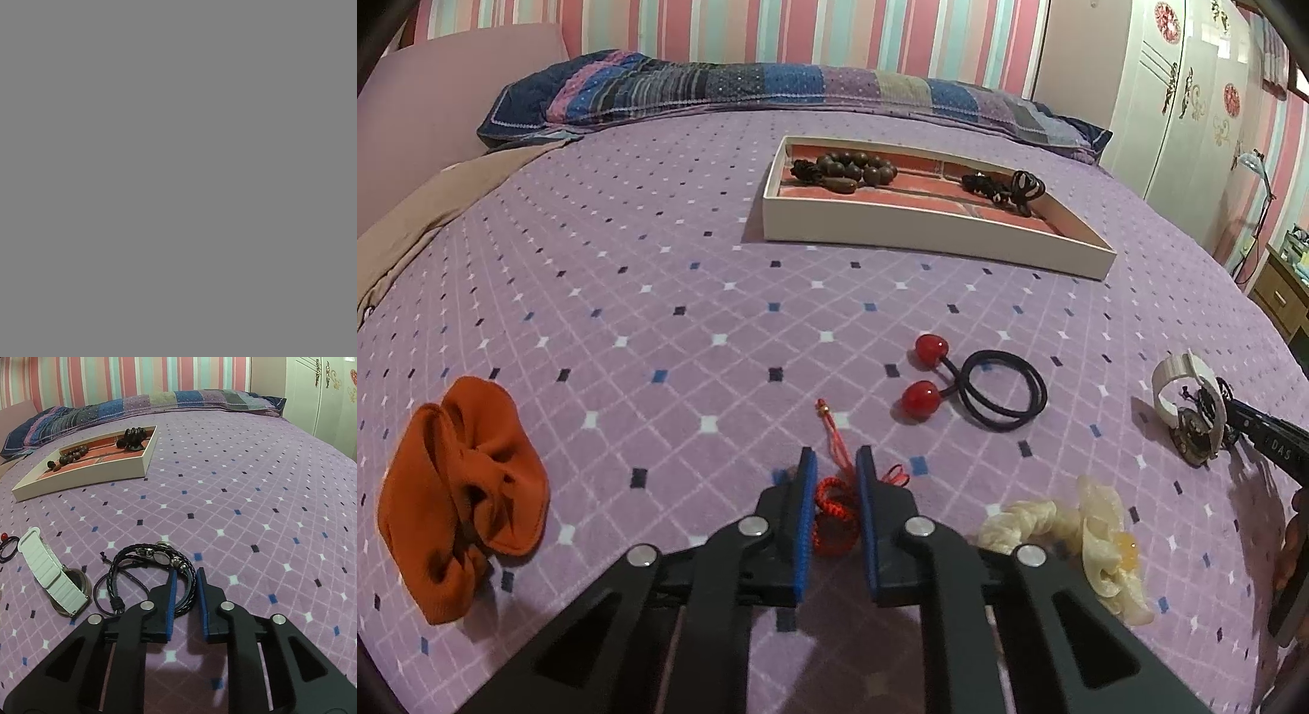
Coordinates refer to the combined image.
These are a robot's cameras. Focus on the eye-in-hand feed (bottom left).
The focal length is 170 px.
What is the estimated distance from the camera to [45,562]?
0.094 metres

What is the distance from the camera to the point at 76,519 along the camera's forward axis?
0.625ft

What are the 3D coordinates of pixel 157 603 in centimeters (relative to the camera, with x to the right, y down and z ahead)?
(-1.1, 3.5, 8.2)

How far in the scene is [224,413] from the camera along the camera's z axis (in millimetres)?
765

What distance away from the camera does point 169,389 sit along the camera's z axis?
1156 mm

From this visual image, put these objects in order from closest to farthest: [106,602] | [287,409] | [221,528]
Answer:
[106,602] → [221,528] → [287,409]

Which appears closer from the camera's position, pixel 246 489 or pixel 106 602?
pixel 106 602

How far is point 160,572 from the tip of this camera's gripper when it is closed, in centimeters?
2.1

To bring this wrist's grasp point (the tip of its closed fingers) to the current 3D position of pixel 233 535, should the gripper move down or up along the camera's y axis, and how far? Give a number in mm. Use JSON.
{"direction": "up", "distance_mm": 33}

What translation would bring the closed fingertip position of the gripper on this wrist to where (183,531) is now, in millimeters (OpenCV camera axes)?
(0, -38, 35)

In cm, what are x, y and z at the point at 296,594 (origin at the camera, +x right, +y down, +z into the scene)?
(9.6, 4.9, 10.9)

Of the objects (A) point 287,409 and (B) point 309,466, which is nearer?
(B) point 309,466

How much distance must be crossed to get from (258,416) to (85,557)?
119.8cm

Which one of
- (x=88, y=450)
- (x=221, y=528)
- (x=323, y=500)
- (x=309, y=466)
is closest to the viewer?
(x=221, y=528)

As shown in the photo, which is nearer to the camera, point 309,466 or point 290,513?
point 290,513

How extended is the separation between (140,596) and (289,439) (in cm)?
65.7

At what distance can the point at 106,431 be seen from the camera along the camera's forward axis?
0.583 meters

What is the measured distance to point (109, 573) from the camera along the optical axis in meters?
0.126

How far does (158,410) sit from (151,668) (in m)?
1.109

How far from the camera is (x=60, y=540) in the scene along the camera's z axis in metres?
0.166

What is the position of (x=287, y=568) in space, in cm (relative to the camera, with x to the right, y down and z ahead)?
(9.7, 3.0, 12.7)

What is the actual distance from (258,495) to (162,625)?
204mm

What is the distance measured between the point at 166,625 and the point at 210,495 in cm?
17.3

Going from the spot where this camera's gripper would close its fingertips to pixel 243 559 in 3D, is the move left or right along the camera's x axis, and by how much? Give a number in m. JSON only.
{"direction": "right", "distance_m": 0.050}

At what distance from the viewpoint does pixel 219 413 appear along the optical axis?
749 millimetres

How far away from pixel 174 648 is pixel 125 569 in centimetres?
7.6

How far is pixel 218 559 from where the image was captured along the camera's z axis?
0.141m
